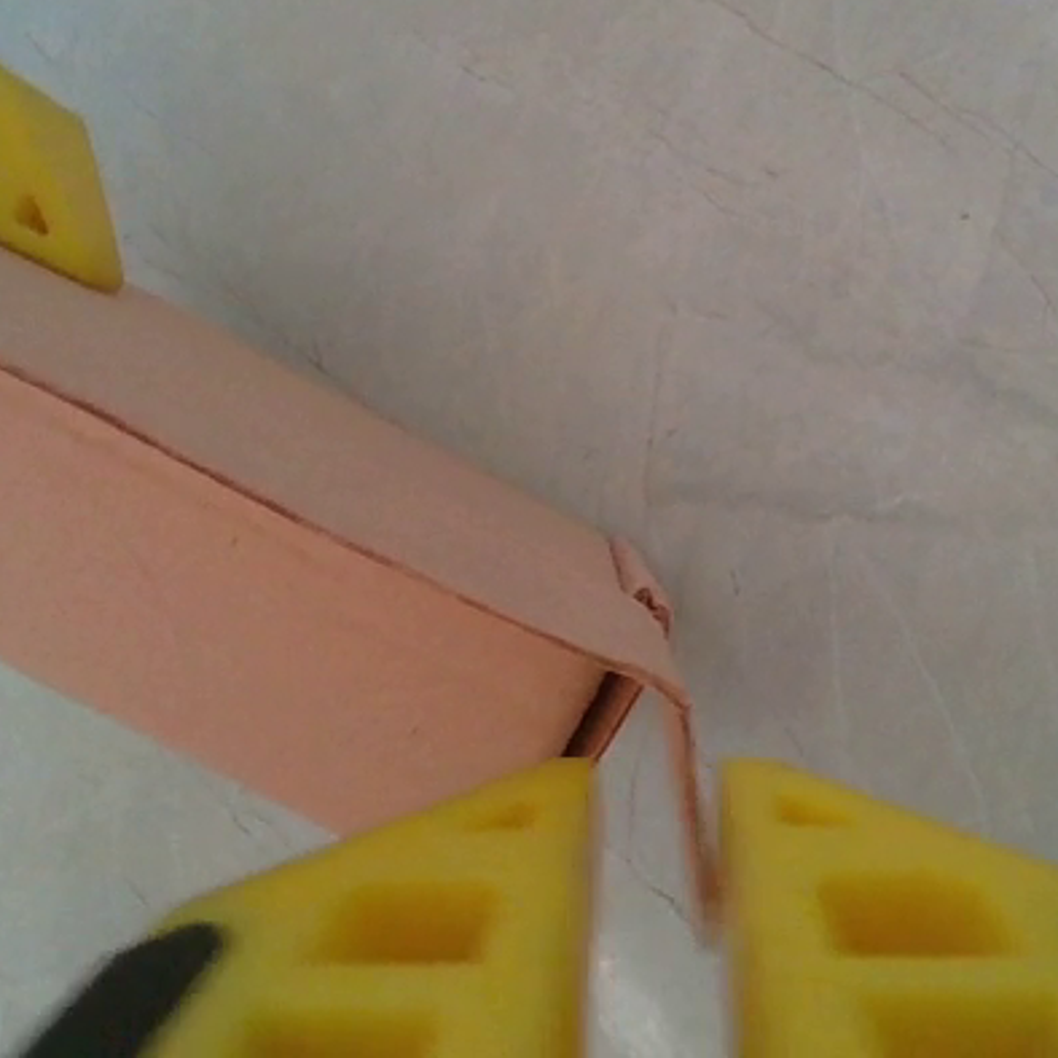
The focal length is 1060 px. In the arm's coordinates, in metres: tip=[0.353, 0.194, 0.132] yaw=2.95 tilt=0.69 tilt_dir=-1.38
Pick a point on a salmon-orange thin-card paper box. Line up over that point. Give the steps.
Salmon-orange thin-card paper box: at (154, 519)
Where the gripper would land: (839, 697)
Offset right in the image ≈ -0.057 m
Offset up in the image ≈ 0.029 m
Image right, in the arm's axes = (cos(yaw), sin(yaw)) = (cos(2.95), sin(2.95)) = (-0.982, 0.190)
Image up, in the arm's axes = (-sin(yaw), cos(yaw)) = (-0.190, -0.982)
Move = offset right × image right + offset up × image up = -0.057 × (-0.982, 0.190) + 0.029 × (-0.190, -0.982) = (0.050, -0.039) m
New position = tip + move = (0.353, 0.194) + (0.050, -0.039) = (0.403, 0.155) m
Length of the move = √(0.050² + (-0.039)²) = 0.063 m
Lined up before the move (within 0.02 m)? 0.063 ≥ 0.02, so no
